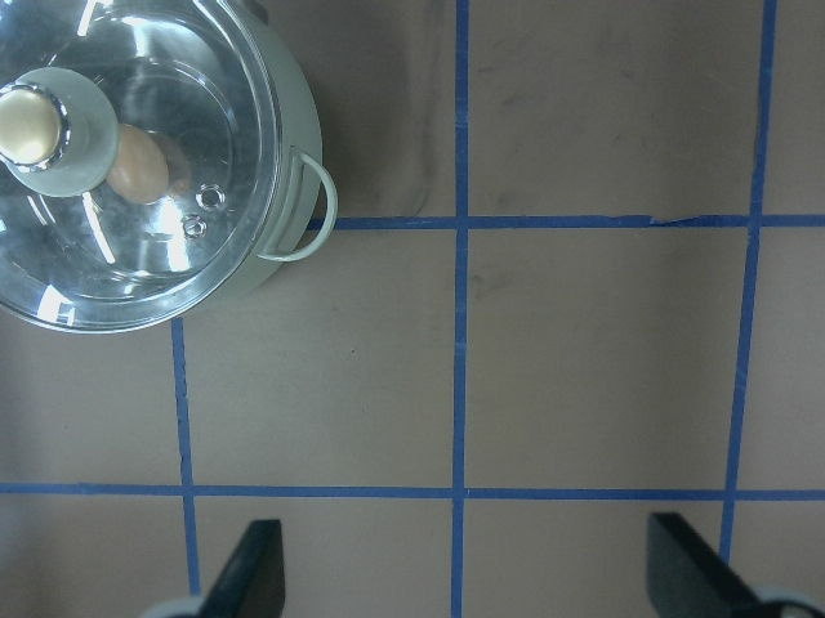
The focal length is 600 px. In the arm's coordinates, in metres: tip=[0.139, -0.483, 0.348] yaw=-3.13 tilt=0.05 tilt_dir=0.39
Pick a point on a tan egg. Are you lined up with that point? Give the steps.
Tan egg: pixel (138, 177)
Going straight down, the gripper lands at: (449, 332)
Error right in the image ≈ -0.202 m
Error up in the image ≈ 0.122 m
Image right, in the arm's axes = (cos(yaw), sin(yaw)) = (cos(-3.13), sin(-3.13)) = (-1.000, -0.012)
Image up, in the arm's axes = (-sin(yaw), cos(yaw)) = (0.012, -1.000)
Move = error right × image right + error up × image up = -0.202 × (-1.000, -0.012) + 0.122 × (0.012, -1.000) = (0.203, -0.120) m
Goal = tip + move = (0.139, -0.483) + (0.203, -0.120) = (0.342, -0.603) m
Distance to move = √(0.203² + (-0.120)²) = 0.236 m
Lined up (within 0.02 m)? 0.236 ≥ 0.02, so no
